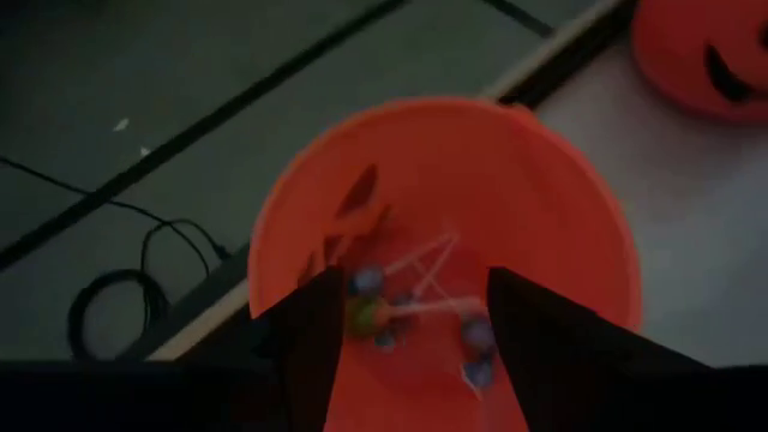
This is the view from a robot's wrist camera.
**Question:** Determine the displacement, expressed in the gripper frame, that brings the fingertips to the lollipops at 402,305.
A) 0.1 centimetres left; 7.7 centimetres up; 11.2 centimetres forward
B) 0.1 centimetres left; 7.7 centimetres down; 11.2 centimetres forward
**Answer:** B

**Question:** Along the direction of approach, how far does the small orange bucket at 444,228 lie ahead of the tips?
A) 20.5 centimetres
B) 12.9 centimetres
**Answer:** B

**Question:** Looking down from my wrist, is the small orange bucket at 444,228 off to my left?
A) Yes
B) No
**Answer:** B

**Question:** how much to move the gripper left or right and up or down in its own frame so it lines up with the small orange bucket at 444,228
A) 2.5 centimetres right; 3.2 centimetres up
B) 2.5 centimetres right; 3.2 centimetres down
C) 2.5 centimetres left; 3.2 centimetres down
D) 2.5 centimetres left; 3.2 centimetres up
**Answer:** B

